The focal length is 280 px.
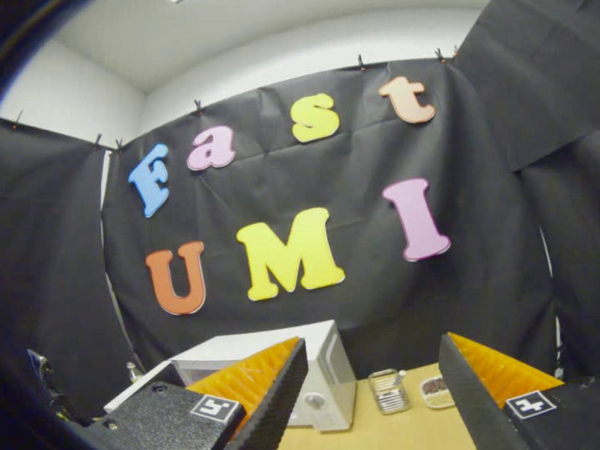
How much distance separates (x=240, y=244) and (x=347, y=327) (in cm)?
50.6

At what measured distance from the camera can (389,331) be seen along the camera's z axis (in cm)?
77.6

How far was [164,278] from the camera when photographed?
0.99 metres

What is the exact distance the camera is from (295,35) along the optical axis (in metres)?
1.36

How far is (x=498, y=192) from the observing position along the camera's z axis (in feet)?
2.42

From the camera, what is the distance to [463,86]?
32.77 inches

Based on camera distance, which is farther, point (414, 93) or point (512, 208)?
point (414, 93)

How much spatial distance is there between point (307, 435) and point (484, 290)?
746mm

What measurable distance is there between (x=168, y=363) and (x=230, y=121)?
106.5 cm

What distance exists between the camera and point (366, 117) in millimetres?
947

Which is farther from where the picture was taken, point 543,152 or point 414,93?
point 414,93

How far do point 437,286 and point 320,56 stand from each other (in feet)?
4.67

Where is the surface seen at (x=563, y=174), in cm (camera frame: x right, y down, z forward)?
(74.7, -18.7, 48.4)

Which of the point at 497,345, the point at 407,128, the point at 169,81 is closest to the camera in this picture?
the point at 497,345

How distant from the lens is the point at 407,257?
0.80m

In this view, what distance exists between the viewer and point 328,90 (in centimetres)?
102.7

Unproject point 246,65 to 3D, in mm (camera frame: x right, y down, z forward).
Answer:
(-407, -1119, 1395)

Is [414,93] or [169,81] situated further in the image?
[169,81]

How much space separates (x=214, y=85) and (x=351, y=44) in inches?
33.85

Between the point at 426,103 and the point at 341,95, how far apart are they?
35.4 cm

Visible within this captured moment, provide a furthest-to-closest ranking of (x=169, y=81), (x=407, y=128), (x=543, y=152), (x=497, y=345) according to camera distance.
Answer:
(x=169, y=81) > (x=407, y=128) > (x=497, y=345) > (x=543, y=152)

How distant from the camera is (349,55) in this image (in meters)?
1.18

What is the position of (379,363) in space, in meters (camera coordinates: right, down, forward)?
(0.241, 0.529, 0.758)
